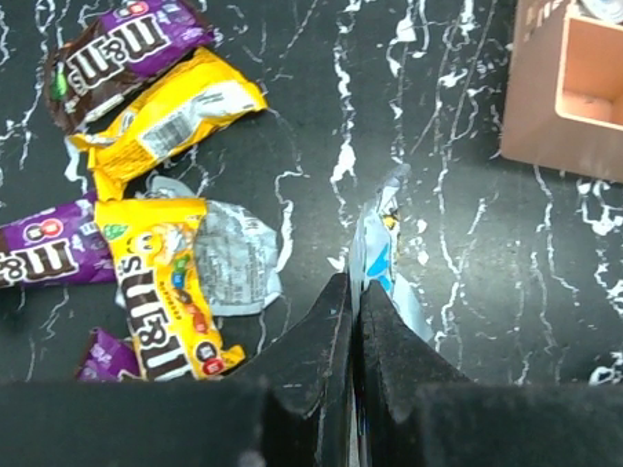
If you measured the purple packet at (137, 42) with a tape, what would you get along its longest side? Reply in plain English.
Estimated 4.3 in.
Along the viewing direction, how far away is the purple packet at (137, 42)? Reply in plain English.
13.3 in or so.
